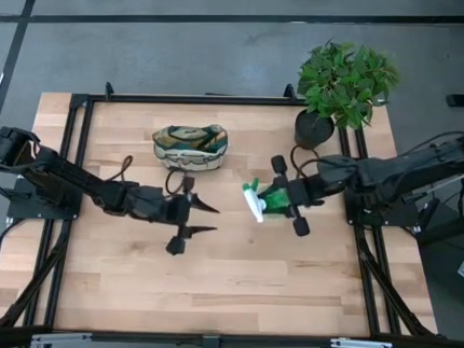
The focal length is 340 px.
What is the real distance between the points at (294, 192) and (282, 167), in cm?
7.9
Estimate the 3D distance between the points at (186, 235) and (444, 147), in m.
0.584
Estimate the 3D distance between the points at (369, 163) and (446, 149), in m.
0.147
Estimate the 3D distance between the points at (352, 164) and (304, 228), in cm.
17.2
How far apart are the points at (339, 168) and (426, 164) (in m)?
0.191
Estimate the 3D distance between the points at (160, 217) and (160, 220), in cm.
1.3
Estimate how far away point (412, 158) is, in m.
0.724
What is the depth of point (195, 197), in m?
0.825
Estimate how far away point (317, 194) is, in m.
0.754
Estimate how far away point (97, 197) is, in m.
0.767
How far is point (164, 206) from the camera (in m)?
0.803
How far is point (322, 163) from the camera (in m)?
0.699
